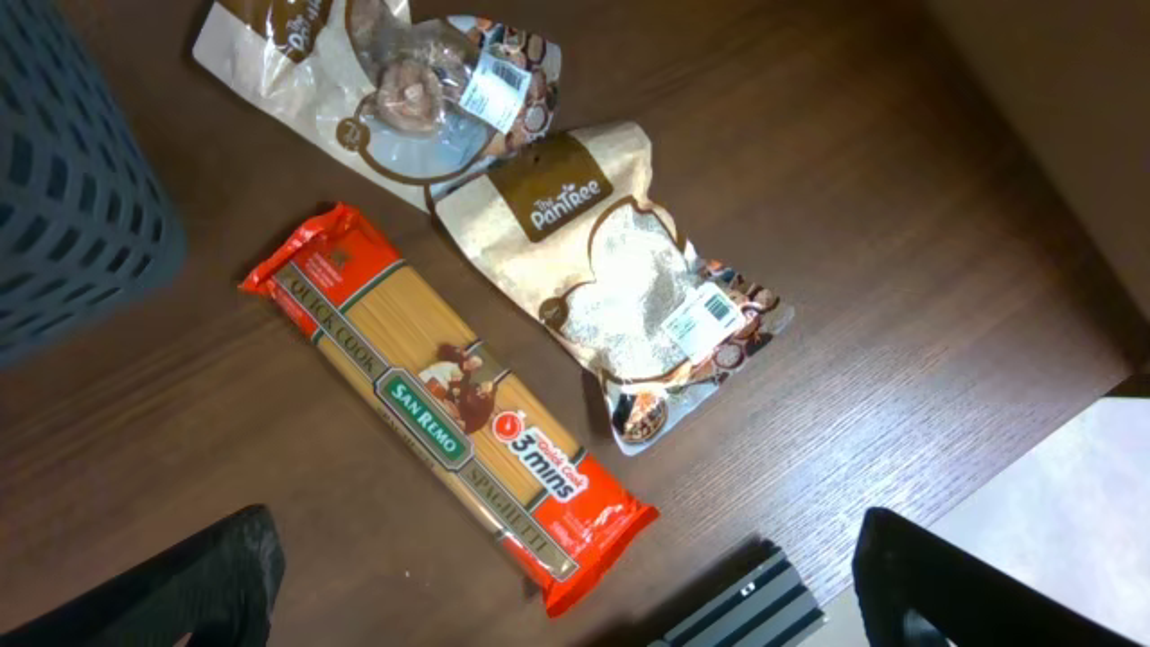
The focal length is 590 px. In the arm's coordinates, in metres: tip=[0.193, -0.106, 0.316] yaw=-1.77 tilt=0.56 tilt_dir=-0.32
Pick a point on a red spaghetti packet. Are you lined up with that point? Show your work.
Red spaghetti packet: at (557, 511)
Where the gripper would land: (538, 430)
Offset right in the picture: about 0.014 m
Offset up in the picture: about -0.052 m
Picture right, in the arm's axes = (cos(yaw), sin(yaw)) = (cos(-1.77), sin(-1.77)) = (-0.198, -0.980)
Picture up, in the arm's axes = (-sin(yaw), cos(yaw)) = (0.980, -0.198)
Move = offset right * picture right + offset up * picture up = 0.014 * (-0.198, -0.980) + (-0.052) * (0.980, -0.198) = (-0.054, -0.003) m
New position = tip + move = (0.193, -0.106) + (-0.054, -0.003) = (0.139, -0.109) m
Length of the move = sqrt((-0.054)^2 + (-0.003)^2) = 0.054 m
Lined up (within 0.02 m)? 0.054 >= 0.02, so no
